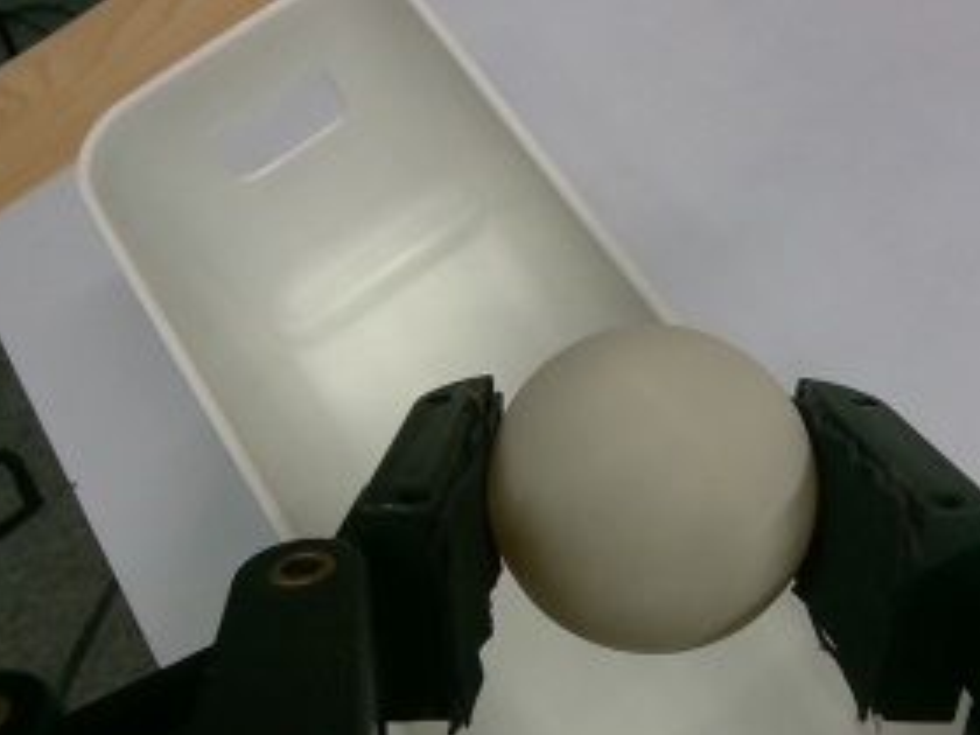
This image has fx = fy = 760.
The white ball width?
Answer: ~3.7 cm.
